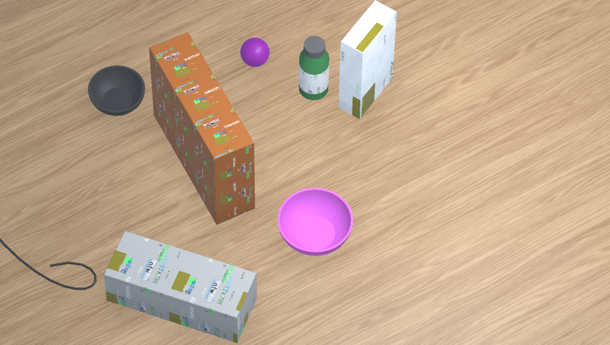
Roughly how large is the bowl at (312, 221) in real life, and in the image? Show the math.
Real span ≈ 10.2 cm
Endpoints: (278, 221), (352, 221)
Span in pixels = 352 − 278 = 74 px
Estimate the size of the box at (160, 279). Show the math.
Real span ≈ 19.8 cm
Endpoints: (109, 263), (251, 309)
Span in pixels = √((251 − 109)² + (309 − 263)²) = 149 px
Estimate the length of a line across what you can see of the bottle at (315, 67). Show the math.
Real span ≈ 4.1 cm
Endpoints: (299, 67), (329, 68)
Span in pixels = √((329 − 299)² + (68 − 67)²) = 30 px
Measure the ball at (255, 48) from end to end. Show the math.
Real span ≈ 4.1 cm
Endpoints: (255, 37), (255, 66)
Span in pixels = 66 − 37 = 29 px
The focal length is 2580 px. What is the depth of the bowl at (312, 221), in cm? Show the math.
Distance = focal length × real span ÷ span in pixels = 2580 × 10.2 ÷ 74 = 355.6 cm
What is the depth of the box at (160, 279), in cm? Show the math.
Distance = focal length × real span ÷ span in pixels = 2580 × 19.8 ÷ 149 = 342.8 cm
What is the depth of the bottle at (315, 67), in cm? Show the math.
Distance = focal length × real span ÷ span in pixels = 2580 × 4.1 ÷ 30 = 352.6 cm
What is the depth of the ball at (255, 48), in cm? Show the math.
Distance = focal length × real span ÷ span in pixels = 2580 × 4.1 ÷ 29 = 364.8 cm
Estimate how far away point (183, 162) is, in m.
3.574
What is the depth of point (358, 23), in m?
3.525
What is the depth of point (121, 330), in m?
3.445
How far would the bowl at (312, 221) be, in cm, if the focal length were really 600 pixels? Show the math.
Distance = focal length × real span ÷ span in pixels = 600 × 10.2 ÷ 74 = 82.7 cm
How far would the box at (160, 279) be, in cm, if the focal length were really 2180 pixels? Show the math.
Distance = focal length × real span ÷ span in pixels = 2180 × 19.8 ÷ 149 = 289.7 cm
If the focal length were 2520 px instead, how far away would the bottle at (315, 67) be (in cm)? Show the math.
Distance = focal length × real span ÷ span in pixels = 2520 × 4.1 ÷ 30 = 344.4 cm
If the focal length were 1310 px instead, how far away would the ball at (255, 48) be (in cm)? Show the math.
Distance = focal length × real span ÷ span in pixels = 1310 × 4.1 ÷ 29 = 185.2 cm
